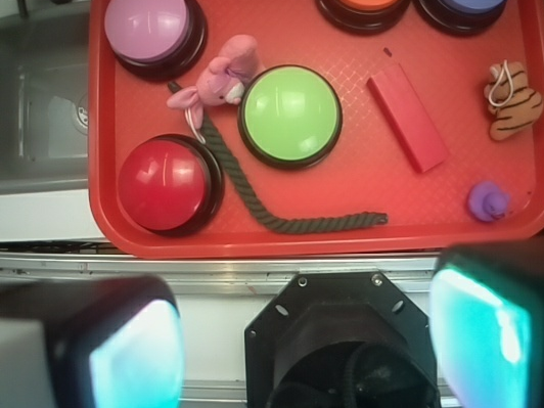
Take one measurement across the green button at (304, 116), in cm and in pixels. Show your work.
True span ≈ 8.4 cm
Edge pixels: (239, 116), (341, 116)
Span in the image = 341 - 239 = 102 px
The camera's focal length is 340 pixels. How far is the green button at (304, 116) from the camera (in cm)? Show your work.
Distance from the camera = focal length × true span / span in the image = 340 × 8.4 / 102 = 28.0 cm
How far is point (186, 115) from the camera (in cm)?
29.5
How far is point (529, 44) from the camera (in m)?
0.304
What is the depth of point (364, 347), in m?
0.214
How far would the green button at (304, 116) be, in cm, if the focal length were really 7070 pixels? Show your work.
Distance from the camera = focal length × true span / span in the image = 7070 × 8.4 / 102 = 582.2 cm
